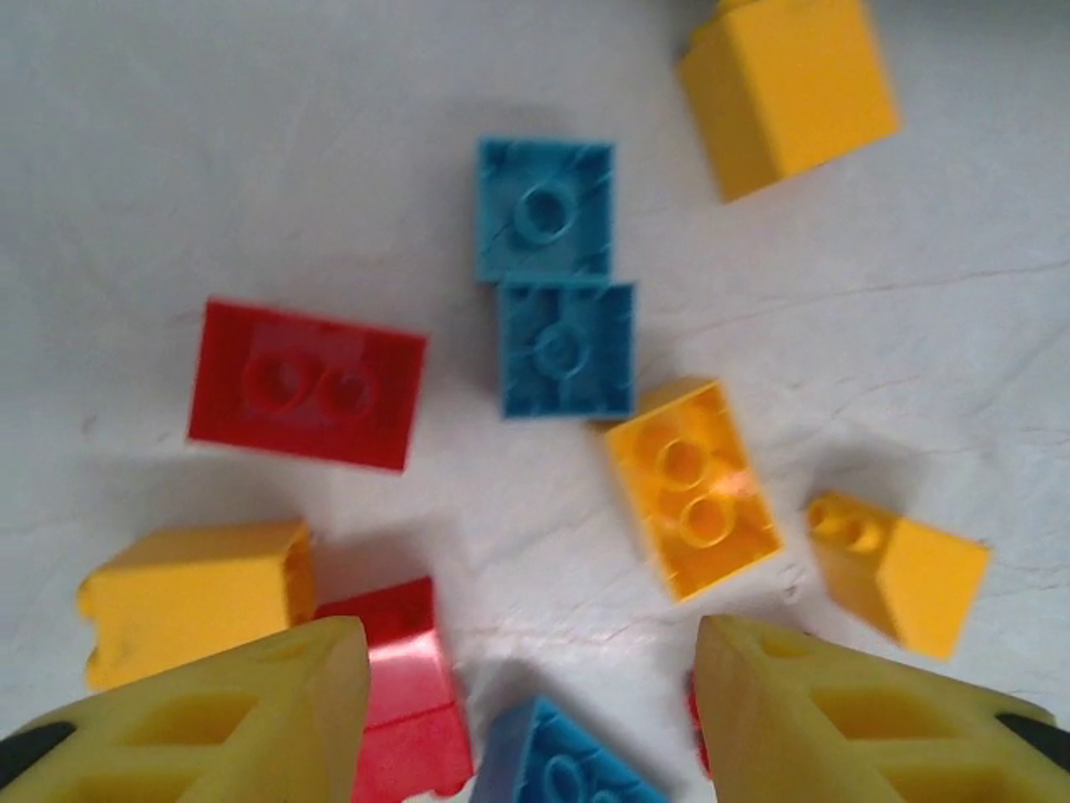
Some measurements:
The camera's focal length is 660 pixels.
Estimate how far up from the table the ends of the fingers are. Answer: 0.08 meters
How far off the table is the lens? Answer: 0.17 meters
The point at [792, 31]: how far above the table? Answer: 0.03 meters
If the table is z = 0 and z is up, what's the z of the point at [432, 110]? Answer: 0.00 meters
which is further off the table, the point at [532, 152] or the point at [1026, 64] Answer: the point at [532, 152]
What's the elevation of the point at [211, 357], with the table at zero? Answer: 0.02 meters
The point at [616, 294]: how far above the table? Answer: 0.02 meters
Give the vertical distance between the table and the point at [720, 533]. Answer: 0.02 meters
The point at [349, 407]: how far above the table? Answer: 0.02 meters
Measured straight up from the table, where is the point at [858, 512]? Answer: 0.02 meters
